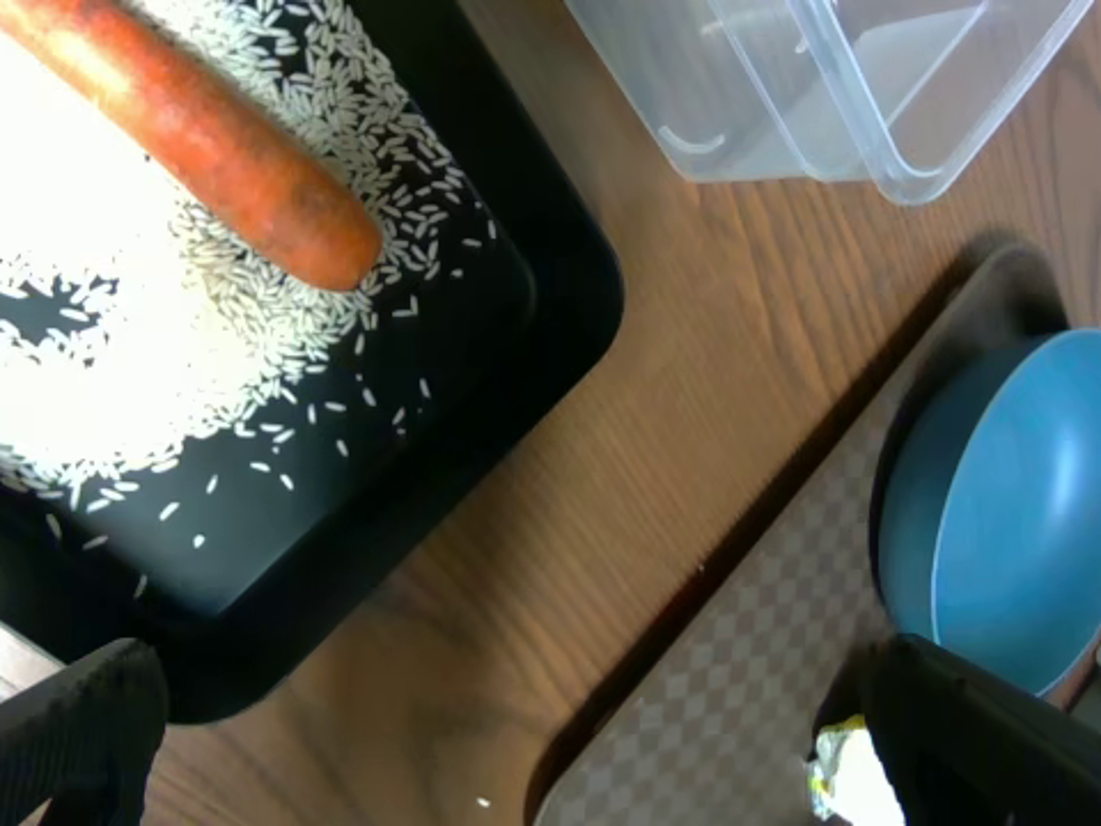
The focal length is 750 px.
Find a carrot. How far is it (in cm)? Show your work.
Pixel: (239, 161)
Edge pixels: (153, 155), (219, 78)
Size in pixels = sqrt((219 - 153)^2 + (155 - 78)^2) = 101 px
Real size: about 2.6 cm
Distance from the camera = focal length * real size / size in pixels = 750 * 2.6 / 101 = 19.3 cm
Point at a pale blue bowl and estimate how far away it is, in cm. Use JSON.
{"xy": [1024, 469], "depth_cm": 42.4}
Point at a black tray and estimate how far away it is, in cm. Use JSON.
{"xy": [248, 597], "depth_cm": 23.3}
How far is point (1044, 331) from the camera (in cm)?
41.6
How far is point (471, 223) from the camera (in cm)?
24.8
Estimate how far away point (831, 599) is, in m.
0.37
